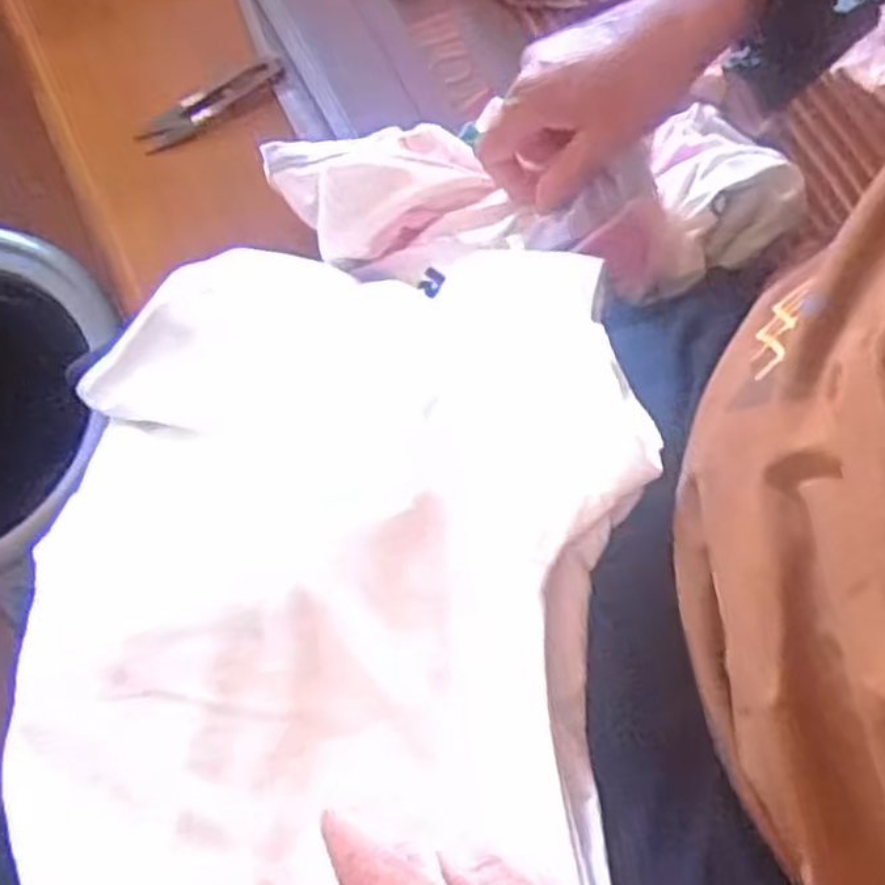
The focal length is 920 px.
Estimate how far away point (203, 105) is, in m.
0.584
